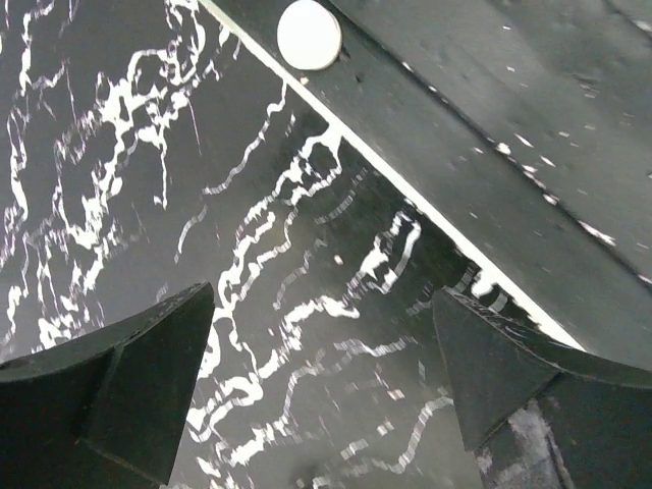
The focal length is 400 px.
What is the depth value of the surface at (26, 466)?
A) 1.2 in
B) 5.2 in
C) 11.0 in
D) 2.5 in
D
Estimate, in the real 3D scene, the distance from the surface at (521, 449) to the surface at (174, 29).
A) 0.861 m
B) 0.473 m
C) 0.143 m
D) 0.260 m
D
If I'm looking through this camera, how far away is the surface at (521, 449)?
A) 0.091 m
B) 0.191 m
A
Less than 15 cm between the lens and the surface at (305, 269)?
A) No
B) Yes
A
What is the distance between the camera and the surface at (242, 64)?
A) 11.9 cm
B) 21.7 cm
B
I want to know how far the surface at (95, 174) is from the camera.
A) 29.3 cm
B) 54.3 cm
A
